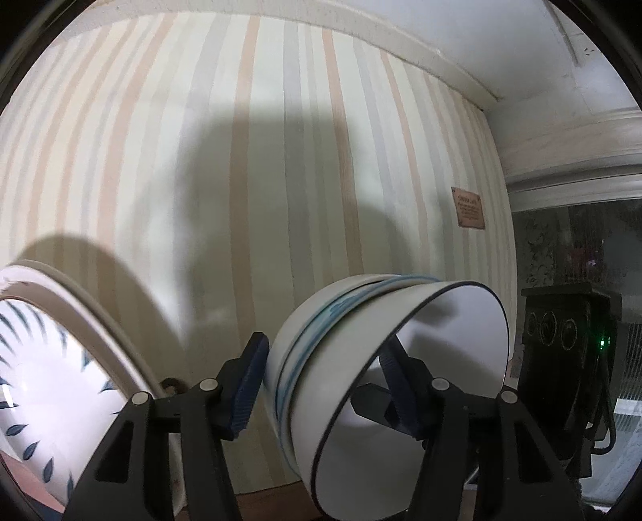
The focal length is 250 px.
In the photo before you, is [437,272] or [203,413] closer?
[203,413]

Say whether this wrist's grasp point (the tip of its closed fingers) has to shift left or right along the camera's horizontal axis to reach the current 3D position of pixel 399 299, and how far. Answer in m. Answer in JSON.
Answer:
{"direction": "right", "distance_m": 0.027}

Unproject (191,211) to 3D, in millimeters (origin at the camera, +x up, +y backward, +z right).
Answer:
(38, -138, -85)

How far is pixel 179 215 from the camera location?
5.30 inches

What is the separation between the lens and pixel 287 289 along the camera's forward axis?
0.550ft

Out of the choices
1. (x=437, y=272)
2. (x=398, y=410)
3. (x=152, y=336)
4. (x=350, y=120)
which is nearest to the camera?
(x=398, y=410)

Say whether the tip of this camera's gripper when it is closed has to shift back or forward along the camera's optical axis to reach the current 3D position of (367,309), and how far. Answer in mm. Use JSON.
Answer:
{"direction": "back", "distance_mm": 43}

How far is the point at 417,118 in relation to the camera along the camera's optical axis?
0.23 m

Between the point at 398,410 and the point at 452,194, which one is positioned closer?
the point at 398,410

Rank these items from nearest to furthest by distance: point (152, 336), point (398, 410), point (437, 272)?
1. point (398, 410)
2. point (152, 336)
3. point (437, 272)

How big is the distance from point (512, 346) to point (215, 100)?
1.816ft

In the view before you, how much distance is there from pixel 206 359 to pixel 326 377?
0.350 ft

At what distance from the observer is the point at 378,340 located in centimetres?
7.0

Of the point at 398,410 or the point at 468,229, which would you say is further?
the point at 468,229

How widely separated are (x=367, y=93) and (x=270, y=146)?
0.429ft

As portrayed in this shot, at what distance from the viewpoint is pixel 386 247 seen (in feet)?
0.68

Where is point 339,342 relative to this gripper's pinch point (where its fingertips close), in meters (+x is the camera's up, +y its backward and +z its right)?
(0.011, 0.049, 0.006)

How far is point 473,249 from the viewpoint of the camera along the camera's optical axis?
274 mm

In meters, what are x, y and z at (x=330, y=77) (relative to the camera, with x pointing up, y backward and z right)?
(0.187, -0.182, 0.007)

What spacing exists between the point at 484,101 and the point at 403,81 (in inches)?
9.19

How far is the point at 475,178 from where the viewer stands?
28.7 cm

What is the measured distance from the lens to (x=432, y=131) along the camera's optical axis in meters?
0.24

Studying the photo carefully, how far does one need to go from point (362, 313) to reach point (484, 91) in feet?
1.56

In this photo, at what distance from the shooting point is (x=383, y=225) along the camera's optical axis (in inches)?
8.08

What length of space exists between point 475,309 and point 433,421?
0.08 metres

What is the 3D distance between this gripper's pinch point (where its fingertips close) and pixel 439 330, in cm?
7.5

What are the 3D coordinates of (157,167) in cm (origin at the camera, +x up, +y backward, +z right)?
(6.9, -12.5, -11.0)
